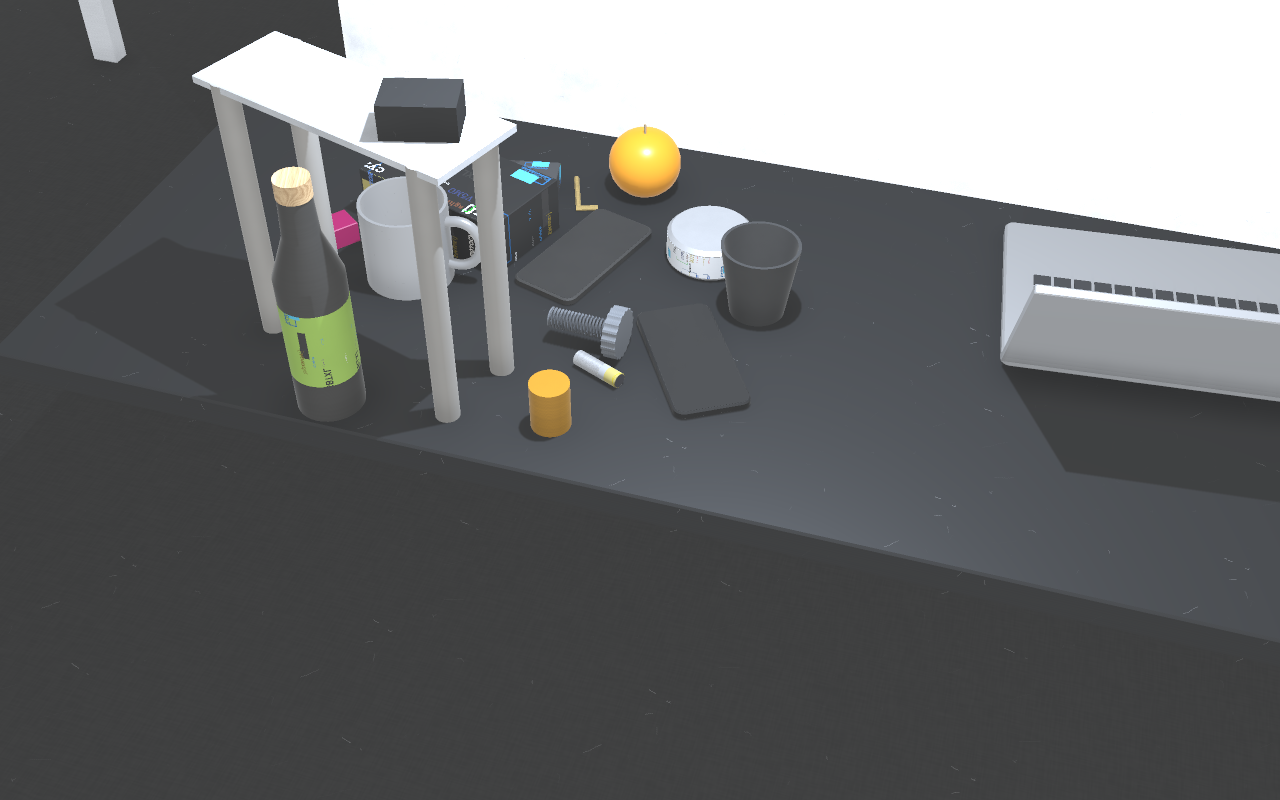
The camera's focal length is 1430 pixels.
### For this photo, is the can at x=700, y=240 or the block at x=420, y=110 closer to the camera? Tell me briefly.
The block.

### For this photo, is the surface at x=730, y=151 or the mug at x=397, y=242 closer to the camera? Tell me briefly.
The mug at x=397, y=242.

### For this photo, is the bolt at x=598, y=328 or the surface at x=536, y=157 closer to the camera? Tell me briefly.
The bolt at x=598, y=328.

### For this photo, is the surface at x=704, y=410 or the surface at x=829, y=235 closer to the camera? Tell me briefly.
The surface at x=704, y=410.

